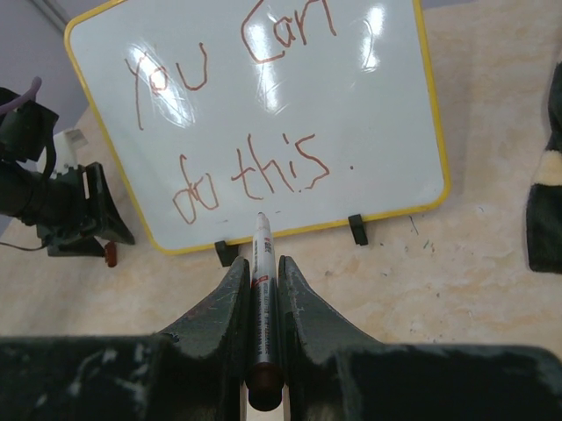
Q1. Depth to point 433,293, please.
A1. 14.0 in, roughly.

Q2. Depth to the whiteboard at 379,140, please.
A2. 14.1 in, roughly.

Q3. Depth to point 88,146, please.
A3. 29.5 in, roughly.

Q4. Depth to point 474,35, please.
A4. 20.0 in, roughly.

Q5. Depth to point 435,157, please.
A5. 13.9 in, roughly.

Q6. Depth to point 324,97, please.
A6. 14.0 in, roughly.

